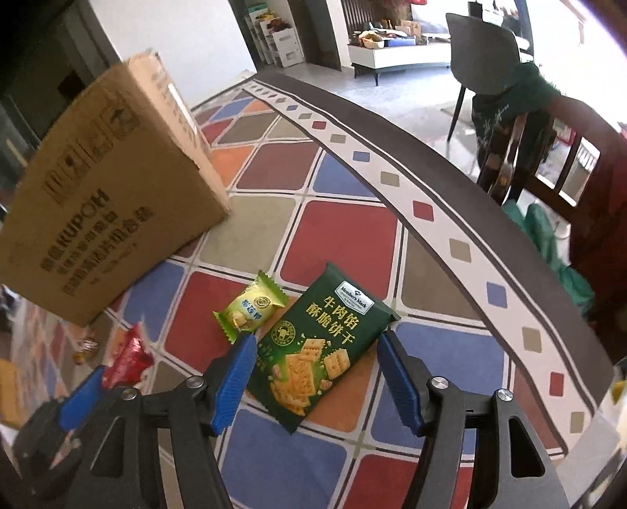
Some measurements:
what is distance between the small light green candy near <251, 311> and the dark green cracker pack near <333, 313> Around 4.6cm, point to point.
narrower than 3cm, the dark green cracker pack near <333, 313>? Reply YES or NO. NO
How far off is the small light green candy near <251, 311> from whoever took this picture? The small light green candy near <251, 311> sits about 13.0cm away.
